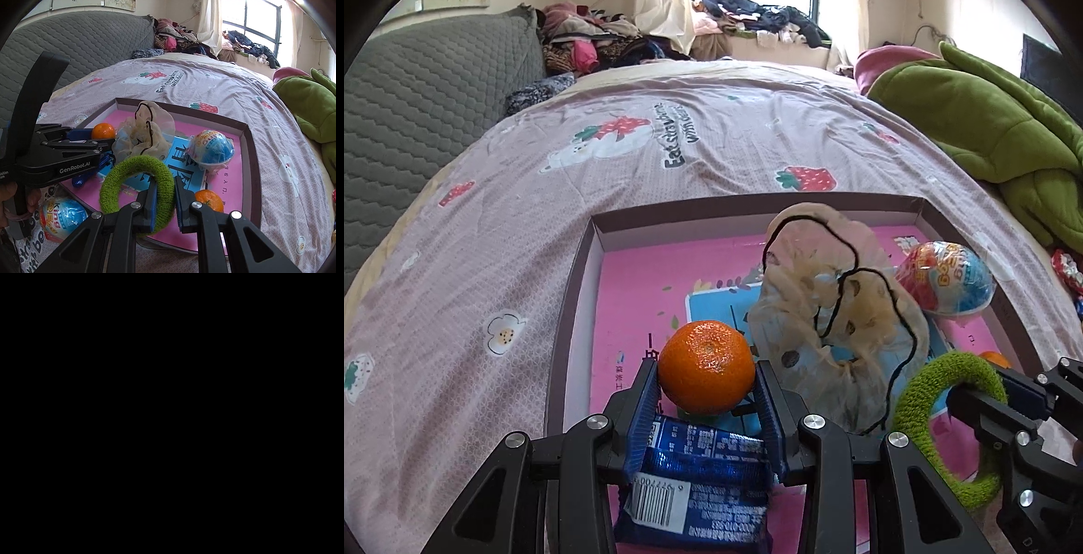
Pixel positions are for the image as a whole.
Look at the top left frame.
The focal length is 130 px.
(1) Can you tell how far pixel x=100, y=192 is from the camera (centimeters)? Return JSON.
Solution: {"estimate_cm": 11}
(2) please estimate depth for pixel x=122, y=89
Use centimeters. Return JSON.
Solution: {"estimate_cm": 37}
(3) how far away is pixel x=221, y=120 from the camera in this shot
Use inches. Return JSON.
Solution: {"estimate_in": 9}
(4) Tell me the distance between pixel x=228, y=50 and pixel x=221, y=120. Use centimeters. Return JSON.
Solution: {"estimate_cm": 249}
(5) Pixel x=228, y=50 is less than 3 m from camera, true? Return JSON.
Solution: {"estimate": true}
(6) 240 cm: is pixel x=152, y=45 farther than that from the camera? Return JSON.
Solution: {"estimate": false}
